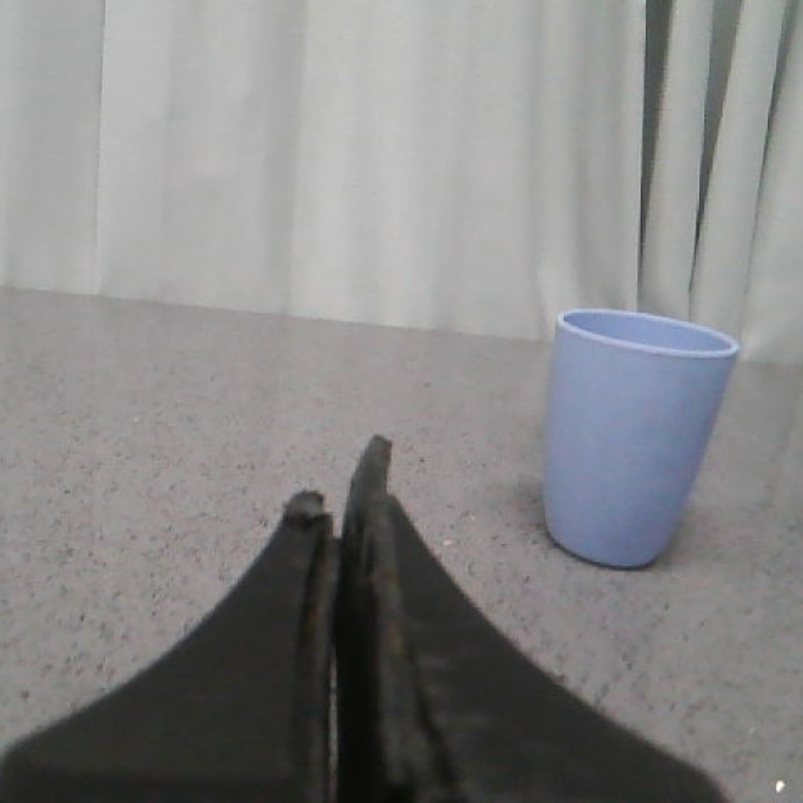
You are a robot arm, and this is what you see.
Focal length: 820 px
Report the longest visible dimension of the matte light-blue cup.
12.3 centimetres
